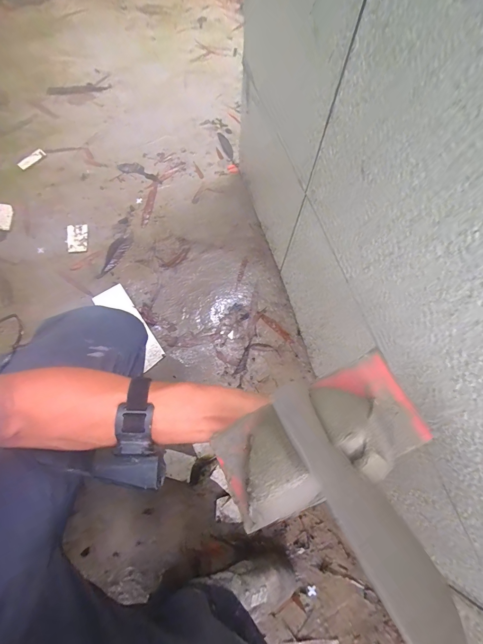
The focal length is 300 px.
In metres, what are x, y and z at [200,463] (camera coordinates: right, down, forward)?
(-0.090, 0.308, 0.657)

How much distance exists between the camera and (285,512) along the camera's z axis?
0.258 metres

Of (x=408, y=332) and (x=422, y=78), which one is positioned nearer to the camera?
(x=422, y=78)

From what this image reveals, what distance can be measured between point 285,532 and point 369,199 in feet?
2.182

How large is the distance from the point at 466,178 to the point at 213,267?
62.4 cm

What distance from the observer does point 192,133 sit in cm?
105.8

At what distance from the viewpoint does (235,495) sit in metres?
0.275

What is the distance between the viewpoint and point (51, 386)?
30.0 cm

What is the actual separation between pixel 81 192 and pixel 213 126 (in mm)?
494

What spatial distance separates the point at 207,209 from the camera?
889 millimetres

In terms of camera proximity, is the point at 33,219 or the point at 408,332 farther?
the point at 33,219

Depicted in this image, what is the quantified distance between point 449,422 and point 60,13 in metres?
2.566

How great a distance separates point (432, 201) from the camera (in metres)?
0.271

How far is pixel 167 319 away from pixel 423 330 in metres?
0.571

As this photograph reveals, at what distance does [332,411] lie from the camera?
0.256m

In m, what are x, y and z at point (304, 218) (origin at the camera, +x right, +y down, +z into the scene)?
(0.115, -0.189, 0.549)

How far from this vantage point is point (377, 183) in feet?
1.106

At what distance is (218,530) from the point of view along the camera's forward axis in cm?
63.4

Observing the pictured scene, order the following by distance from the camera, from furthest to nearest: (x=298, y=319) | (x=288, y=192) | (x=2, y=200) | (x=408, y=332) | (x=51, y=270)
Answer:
(x=2, y=200), (x=51, y=270), (x=298, y=319), (x=288, y=192), (x=408, y=332)

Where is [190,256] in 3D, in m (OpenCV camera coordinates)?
(-0.138, -0.178, 0.822)

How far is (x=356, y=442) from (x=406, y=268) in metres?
0.200

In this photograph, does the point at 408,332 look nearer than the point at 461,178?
No

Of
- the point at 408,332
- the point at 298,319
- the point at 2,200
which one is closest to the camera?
the point at 408,332
